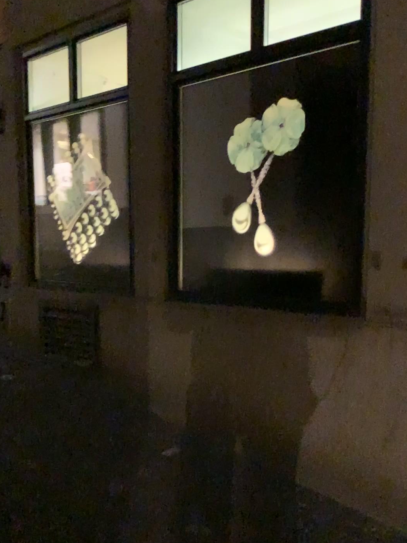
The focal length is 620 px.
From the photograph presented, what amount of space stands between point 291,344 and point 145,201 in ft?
4.08

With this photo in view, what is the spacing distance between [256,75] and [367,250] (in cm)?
114

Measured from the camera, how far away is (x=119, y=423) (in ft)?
10.9

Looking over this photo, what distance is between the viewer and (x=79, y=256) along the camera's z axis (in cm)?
407

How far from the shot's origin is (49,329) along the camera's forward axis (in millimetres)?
4168

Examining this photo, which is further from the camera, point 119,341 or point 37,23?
point 37,23

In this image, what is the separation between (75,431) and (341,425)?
1381mm

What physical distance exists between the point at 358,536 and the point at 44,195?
309 centimetres

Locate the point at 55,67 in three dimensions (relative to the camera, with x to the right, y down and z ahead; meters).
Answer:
(-0.97, -1.34, 4.13)

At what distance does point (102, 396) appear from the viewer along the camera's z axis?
145 inches

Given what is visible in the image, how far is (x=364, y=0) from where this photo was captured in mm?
2549

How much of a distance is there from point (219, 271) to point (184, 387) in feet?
2.13

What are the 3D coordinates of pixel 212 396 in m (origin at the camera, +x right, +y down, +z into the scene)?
(0.05, 0.64, 3.11)

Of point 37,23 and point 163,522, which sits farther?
point 37,23

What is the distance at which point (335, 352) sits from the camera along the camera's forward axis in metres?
2.62

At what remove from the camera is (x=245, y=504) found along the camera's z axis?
8.37 ft

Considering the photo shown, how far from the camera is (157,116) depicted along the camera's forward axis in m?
3.41

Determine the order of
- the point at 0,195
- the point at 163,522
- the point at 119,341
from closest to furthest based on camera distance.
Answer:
the point at 163,522 → the point at 119,341 → the point at 0,195

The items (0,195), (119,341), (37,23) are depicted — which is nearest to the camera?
(119,341)

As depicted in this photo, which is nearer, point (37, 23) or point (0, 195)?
point (37, 23)

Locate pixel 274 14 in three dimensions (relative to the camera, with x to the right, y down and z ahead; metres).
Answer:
(0.32, -1.17, 2.89)

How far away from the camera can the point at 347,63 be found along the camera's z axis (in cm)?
268

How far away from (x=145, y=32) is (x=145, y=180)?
806 millimetres
